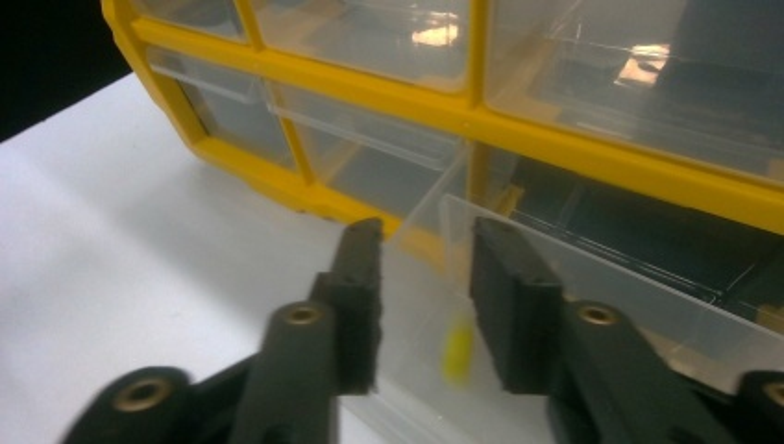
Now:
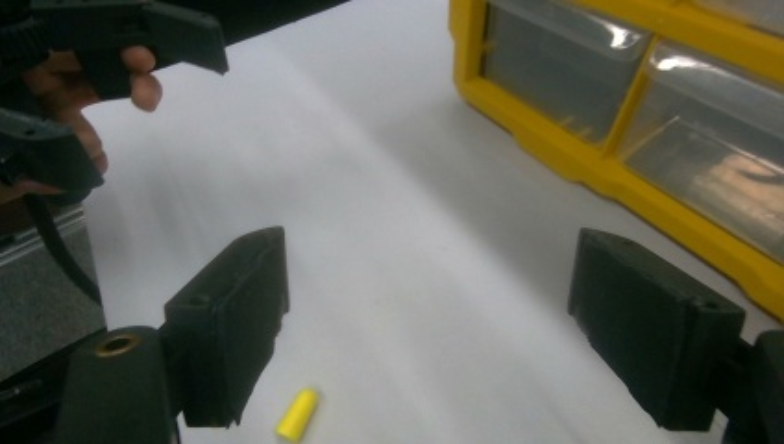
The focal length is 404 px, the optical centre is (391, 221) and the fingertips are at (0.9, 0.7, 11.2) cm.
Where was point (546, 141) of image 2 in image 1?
[264, 183]
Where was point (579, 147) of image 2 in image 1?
[289, 180]
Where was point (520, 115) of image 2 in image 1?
[242, 164]
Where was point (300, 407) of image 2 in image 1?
out of view
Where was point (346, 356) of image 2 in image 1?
out of view
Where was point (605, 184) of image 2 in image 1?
[313, 207]
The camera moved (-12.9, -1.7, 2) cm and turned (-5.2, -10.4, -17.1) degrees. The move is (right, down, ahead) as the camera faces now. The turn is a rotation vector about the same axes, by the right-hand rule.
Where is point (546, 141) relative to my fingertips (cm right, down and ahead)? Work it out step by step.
In image 1: (264, 183)
Lens distortion: small
With the camera's turn undone = (264, 183) rotated by (5.2, 10.4, 17.1) degrees = (360, 124)
Shift in x = 360 - 546 = -186 px
Pixels from centre = 360 - 391 = -31 px
Depth = (focal length · move right - pixels from centre · move ahead) / shift = (404 · (-12.9) - (-31) · 2) / (-186) = (-5211.6 - (-62)) / (-186) = -5149.6 / (-186) = 27.7 cm
Right of the camera = (x - centre x) · depth / focal length = (546 - 391) · 27.7 / 404 = 10.6 cm
Down from the camera = (y - centre y) · depth / focal length = (141 - 221) · 27.7 / 404 = -5.5 cm
From the fingertips = (right, down, depth) - fingertips = (10.6, -5.5, 27.7) - (0.9, 0.7, 11.2) = (9.7, -6.2, 16.5) cm
Between the fingers? no
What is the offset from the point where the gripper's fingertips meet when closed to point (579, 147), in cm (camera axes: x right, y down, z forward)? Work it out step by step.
In image 1: (289, 180)
Lens distortion: small
With the camera's turn undone = (289, 180) rotated by (5.2, 10.4, 17.1) degrees = (384, 127)
Shift in x = 384 - 579 = -195 px
Pixels from centre = 384 - 391 = -7 px
Depth = (focal length · move right - pixels from centre · move ahead) / shift = (404 · (-12.9) - (-7) · 2) / (-195) = (-5211.6 - (-14)) / (-195) = -5197.6 / (-195) = 26.7 cm
Right of the camera = (x - centre x) · depth / focal length = (579 - 391) · 26.7 / 404 = 12.4 cm
Down from the camera = (y - centre y) · depth / focal length = (147 - 221) · 26.7 / 404 = -4.9 cm
From the fingertips = (right, down, depth) - fingertips = (12.4, -4.9, 26.7) - (0.9, 0.7, 11.2) = (11.5, -5.6, 15.5) cm
Between the fingers? no
